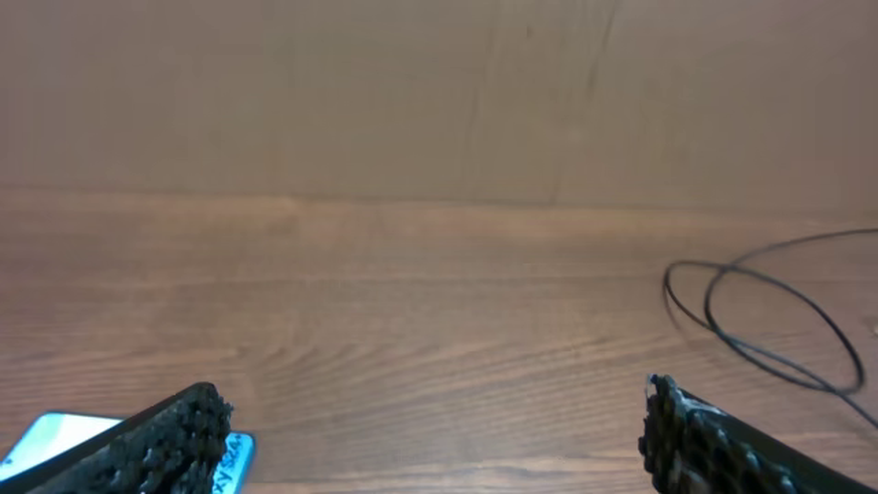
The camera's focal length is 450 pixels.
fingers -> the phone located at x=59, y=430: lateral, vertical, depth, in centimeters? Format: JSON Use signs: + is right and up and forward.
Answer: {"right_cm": -27.2, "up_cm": -18.4, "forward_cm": 15.4}
